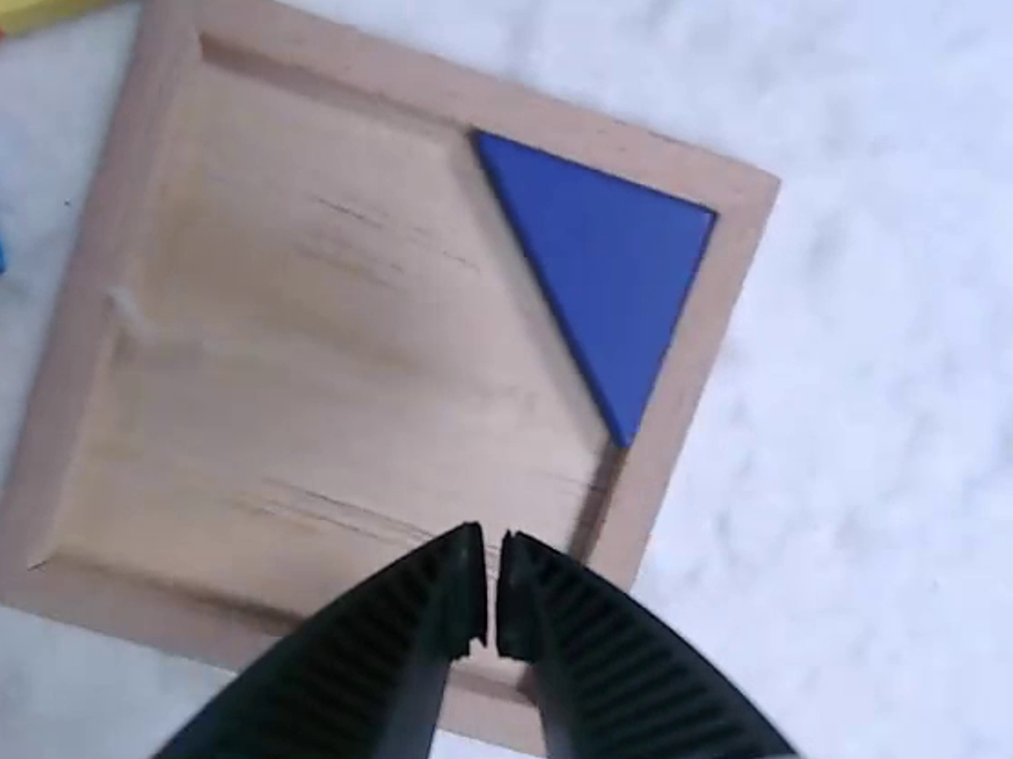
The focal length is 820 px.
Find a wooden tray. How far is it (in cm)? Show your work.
Location: (307, 367)
Endpoints: (67, 279), (672, 466)
Size in pixels = sqrt((672 - 67)**2 + (466 - 279)**2) = 633 px
Actual size ~ 12.1 cm
Depth = focal length * actual size / size in pixels = 820 * 12.1 / 633 = 15.7 cm
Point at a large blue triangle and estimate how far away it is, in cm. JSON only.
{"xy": [616, 245], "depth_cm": 15.3}
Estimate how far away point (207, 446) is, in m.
0.160
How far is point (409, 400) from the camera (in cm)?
16.0
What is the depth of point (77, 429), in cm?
16.0
